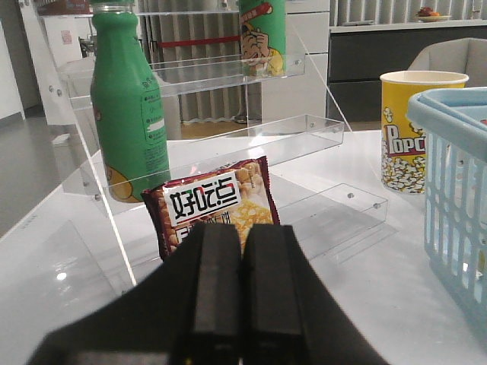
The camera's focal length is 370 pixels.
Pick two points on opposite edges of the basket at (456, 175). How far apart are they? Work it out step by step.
Physical span ≈ 21.0 cm
Edge pixels: (447, 88), (447, 290)
Apparent span = 290 - 88 = 202 px
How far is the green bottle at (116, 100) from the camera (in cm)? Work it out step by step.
Physical span ≈ 6.4 cm
Edge pixels: (92, 104), (160, 94)
Apparent span = sqrt((160 - 92)^2 + (104 - 94)^2) = 69 px
Distance from the camera = focal length * physical span / apparent span = 370 * 6.4 / 69 = 34.3 cm
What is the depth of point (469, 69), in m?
1.558
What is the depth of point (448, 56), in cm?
157.9
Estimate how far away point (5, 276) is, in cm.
44.2
